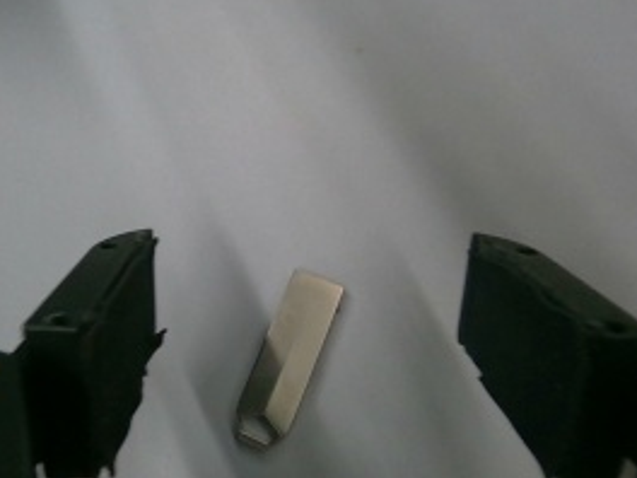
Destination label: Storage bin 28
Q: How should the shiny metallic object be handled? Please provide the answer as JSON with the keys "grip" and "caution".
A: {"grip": "Hold it gently across its narrow sides", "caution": "Avoid excessive force, as the smooth surface may slip or scratch"}
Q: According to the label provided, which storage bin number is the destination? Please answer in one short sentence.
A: The destination is storage bin 28.
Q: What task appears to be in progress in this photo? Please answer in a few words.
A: Apparently preparing to grasp an item
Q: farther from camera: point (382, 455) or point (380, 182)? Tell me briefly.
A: Point (380, 182) sits farther back.
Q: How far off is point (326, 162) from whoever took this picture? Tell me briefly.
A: About 0.133 metres from the camera.
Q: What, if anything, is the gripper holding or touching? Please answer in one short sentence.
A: The gripper does not appear to be holding anything between its jaws.
